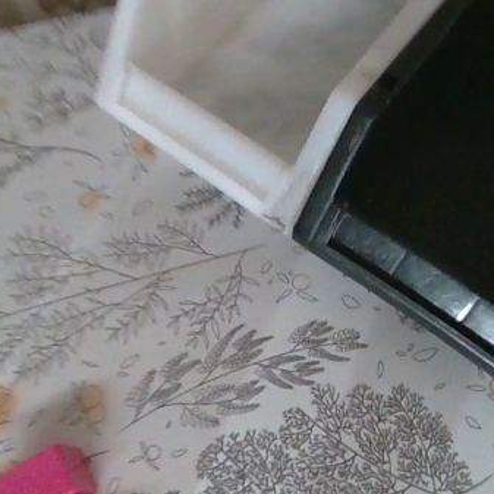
### how far from the white container seen at (195, 137) are the gripper tips right now
[cm]
Around 18.2 cm

### how far from the black container seen at (415, 276) are the gripper tips right now
[cm]
Around 15.1 cm

### how far from the pink lego seen at (34, 491) are the gripper tips right now
[cm]
Around 15.4 cm

